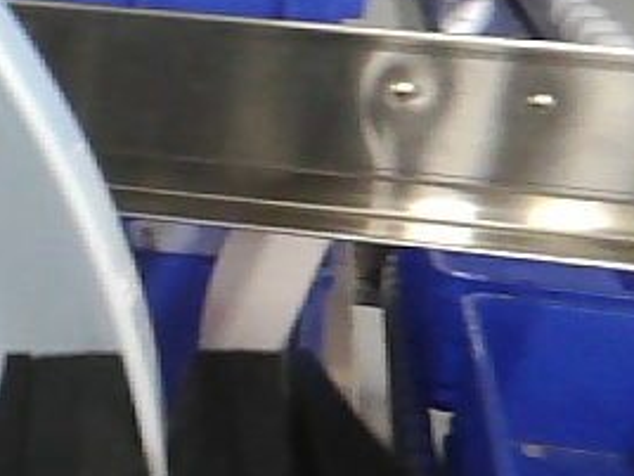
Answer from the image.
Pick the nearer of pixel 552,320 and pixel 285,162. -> pixel 285,162
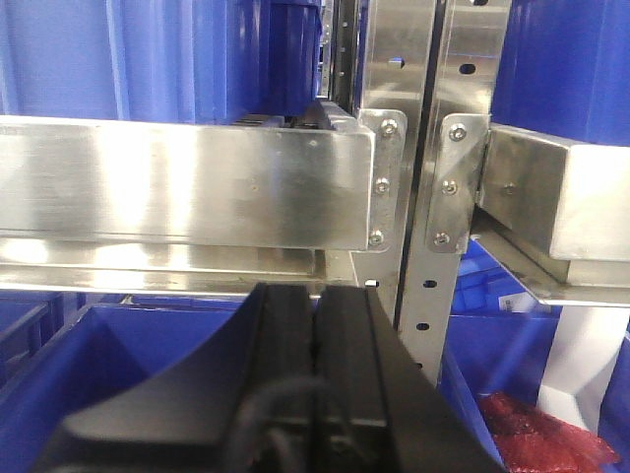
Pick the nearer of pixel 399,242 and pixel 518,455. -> pixel 399,242
